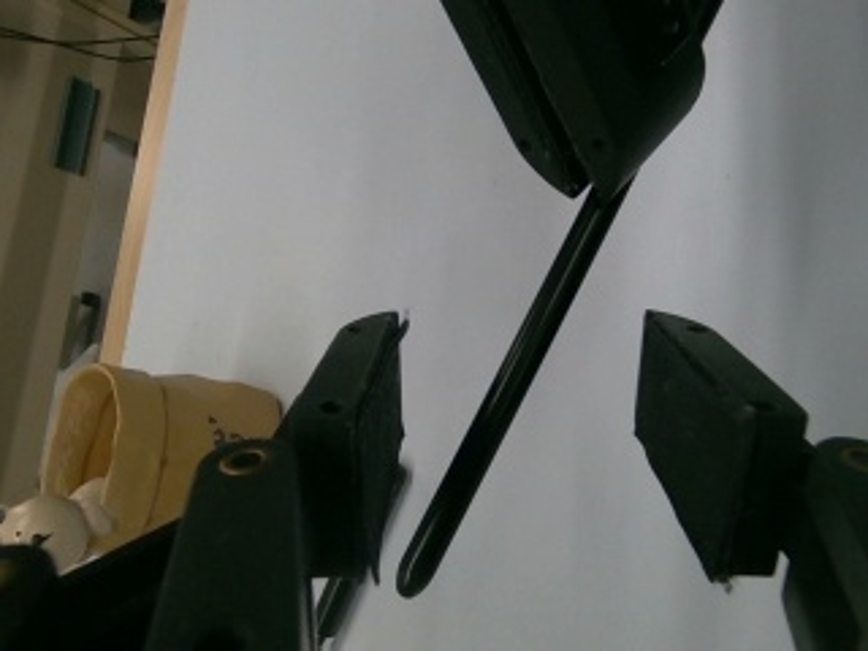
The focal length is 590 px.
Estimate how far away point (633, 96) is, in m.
0.08
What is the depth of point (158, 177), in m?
0.42
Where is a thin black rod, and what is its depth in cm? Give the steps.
Position in the image: (459, 486)
Edges: (404, 594), (602, 202)
Size in pixels = sqrt((602 - 404)^2 + (594 - 202)^2) = 439 px
Real size ≈ 6.8 cm
Depth = focal length * real size / size in pixels = 590 * 6.8 / 439 = 9.1 cm
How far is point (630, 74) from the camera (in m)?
0.08
